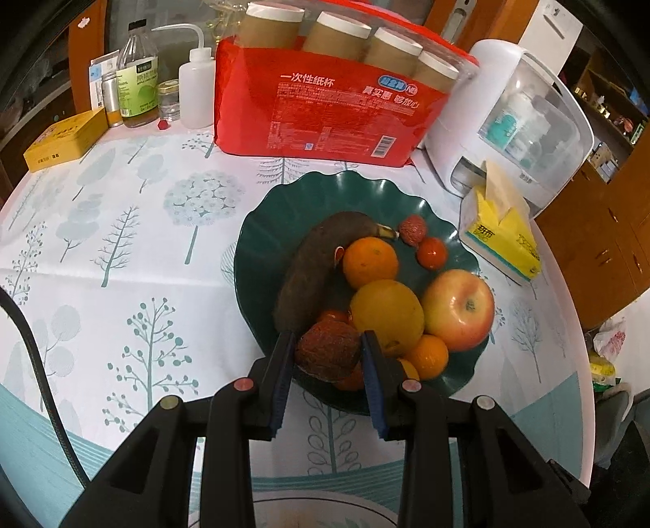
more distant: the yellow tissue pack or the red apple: the yellow tissue pack
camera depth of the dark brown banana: 0.18 meters
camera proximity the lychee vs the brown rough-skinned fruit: the brown rough-skinned fruit
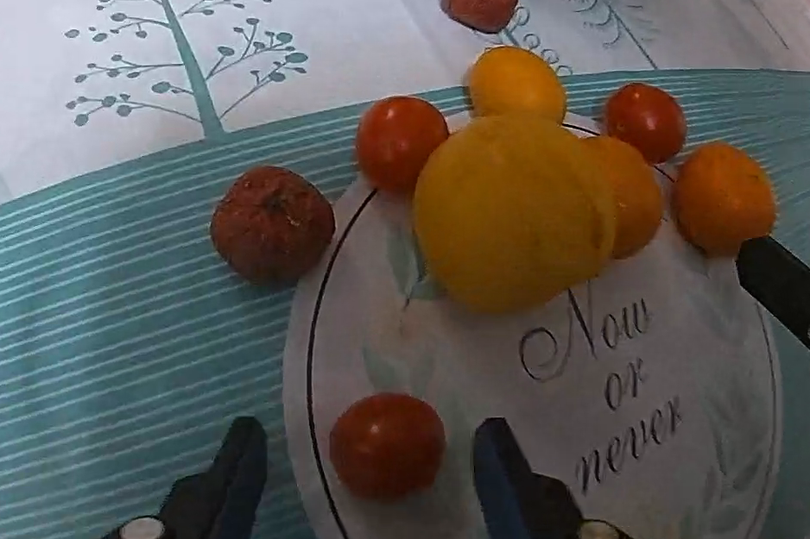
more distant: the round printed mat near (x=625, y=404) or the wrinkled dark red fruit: the round printed mat
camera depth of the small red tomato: 0.12 meters
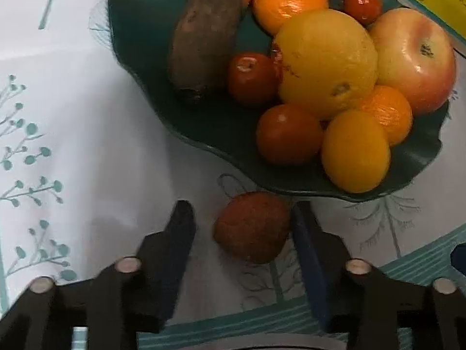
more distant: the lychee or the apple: the apple
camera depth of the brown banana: 0.13 meters
